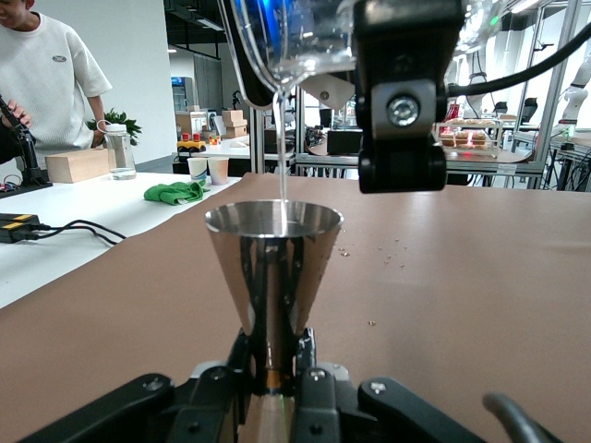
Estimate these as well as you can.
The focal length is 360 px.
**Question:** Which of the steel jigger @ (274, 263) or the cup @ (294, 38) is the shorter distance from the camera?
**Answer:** The steel jigger.

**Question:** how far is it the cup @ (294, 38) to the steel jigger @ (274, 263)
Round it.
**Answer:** 12 centimeters.

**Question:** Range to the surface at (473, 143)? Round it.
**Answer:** 192 centimeters.

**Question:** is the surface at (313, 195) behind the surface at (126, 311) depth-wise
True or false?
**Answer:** True.

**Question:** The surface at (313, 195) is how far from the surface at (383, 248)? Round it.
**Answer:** 43 centimeters.

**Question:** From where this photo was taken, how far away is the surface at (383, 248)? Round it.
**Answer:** 67 centimeters.

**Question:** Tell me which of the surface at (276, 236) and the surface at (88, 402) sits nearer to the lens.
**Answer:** The surface at (276, 236).

